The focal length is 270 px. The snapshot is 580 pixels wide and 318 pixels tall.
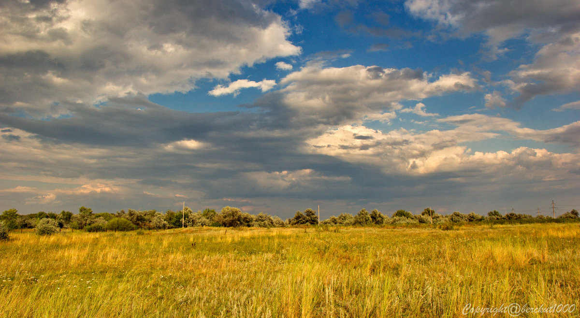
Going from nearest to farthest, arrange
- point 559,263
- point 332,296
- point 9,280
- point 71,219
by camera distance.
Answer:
point 332,296 < point 9,280 < point 559,263 < point 71,219

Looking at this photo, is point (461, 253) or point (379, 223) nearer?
point (461, 253)

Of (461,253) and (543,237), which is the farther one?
(543,237)

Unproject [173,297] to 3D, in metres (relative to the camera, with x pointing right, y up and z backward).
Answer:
(-2.78, -3.32, -6.36)

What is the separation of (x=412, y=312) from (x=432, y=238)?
18442 millimetres

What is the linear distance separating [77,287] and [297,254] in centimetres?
639

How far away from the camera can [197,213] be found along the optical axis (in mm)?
77625

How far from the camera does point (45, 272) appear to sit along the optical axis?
9.48 metres

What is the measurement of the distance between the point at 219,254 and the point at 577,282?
503 inches

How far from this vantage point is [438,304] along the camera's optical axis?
521cm

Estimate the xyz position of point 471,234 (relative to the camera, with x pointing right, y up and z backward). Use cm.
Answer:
(1671, -694, -2452)

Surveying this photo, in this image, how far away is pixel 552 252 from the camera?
11867mm

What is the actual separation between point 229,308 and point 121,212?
86.7 metres

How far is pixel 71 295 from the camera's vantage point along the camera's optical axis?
6207 mm

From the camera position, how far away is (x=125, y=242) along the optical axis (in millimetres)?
19984

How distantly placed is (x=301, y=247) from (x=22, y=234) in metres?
28.0

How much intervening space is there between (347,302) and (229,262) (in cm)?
660

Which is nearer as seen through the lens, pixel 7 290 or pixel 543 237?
pixel 7 290

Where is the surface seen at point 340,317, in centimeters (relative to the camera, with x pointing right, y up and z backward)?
(87, -274, -459)

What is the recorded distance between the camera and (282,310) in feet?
16.1

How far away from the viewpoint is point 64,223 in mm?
47875

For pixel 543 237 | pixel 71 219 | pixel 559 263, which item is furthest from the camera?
pixel 71 219

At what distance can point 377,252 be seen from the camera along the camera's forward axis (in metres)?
11.8
